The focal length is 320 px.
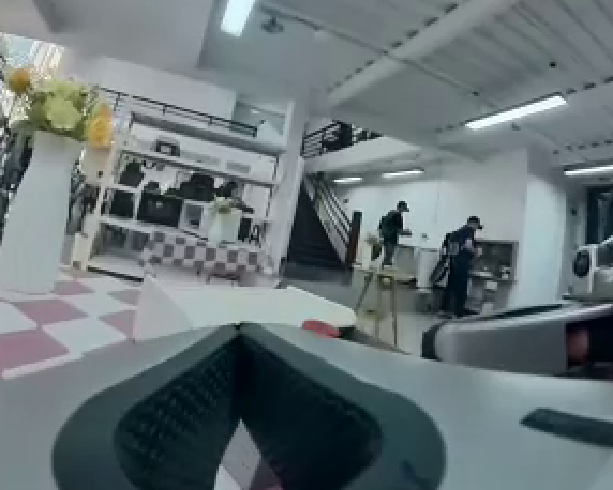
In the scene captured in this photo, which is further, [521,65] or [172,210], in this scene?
[521,65]

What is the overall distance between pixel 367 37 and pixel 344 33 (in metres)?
0.246

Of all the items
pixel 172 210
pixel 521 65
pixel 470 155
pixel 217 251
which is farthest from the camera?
pixel 470 155

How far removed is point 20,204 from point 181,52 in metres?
3.985

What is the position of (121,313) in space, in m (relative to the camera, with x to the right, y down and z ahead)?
(-0.266, 0.113, 0.440)

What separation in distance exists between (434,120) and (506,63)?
1.776m

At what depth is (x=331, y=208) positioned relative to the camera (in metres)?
6.021

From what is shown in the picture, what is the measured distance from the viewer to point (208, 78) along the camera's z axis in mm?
3630

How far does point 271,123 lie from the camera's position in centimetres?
498.2

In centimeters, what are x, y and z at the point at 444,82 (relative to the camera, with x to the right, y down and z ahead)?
(166.2, -177.3, 335.0)

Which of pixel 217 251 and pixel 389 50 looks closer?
pixel 217 251

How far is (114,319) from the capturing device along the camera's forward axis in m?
0.411

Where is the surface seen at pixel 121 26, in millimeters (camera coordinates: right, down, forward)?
(-2145, -2491, 2792)

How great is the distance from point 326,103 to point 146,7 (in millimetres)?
2630

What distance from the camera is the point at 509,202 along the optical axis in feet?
16.802

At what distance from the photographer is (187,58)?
343.1 centimetres

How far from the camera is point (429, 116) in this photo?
446.8cm

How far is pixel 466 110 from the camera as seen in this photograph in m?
4.053

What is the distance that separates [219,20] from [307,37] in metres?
0.951

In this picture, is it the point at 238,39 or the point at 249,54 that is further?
the point at 249,54

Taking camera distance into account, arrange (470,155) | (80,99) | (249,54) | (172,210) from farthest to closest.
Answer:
1. (470,155)
2. (249,54)
3. (172,210)
4. (80,99)

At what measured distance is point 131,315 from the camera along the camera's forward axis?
17.63 inches

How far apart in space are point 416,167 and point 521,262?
233.4cm
